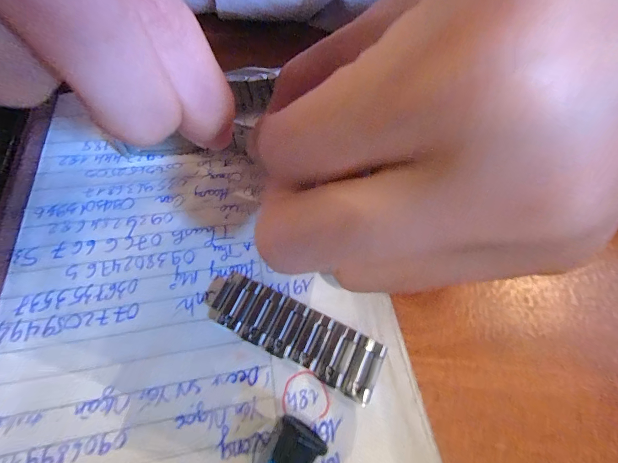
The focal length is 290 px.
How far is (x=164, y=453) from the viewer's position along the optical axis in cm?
6.2

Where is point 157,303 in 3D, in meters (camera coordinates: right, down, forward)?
(-0.040, 0.019, 0.077)

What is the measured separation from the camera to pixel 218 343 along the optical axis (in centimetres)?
7.4

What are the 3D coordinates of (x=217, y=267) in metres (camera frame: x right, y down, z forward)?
(-0.026, 0.010, 0.083)

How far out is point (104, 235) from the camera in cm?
8.5

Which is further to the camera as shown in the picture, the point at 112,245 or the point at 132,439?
the point at 112,245

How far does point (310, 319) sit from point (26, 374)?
0.223 ft

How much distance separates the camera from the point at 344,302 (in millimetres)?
81

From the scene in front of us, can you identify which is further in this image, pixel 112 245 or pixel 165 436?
pixel 112 245

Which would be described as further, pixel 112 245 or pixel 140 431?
pixel 112 245

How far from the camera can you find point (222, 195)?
95 millimetres

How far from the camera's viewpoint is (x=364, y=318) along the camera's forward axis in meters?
0.079

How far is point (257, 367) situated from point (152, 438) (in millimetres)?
26

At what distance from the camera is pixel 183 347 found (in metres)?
0.073

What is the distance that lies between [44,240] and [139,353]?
45 millimetres

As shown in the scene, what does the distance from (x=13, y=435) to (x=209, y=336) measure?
0.042 m

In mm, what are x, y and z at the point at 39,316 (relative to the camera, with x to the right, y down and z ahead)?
(-69, 22, 73)

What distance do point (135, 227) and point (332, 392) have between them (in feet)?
0.239

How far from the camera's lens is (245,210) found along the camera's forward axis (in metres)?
0.093

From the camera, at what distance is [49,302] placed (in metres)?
0.075

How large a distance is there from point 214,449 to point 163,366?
2.2 centimetres
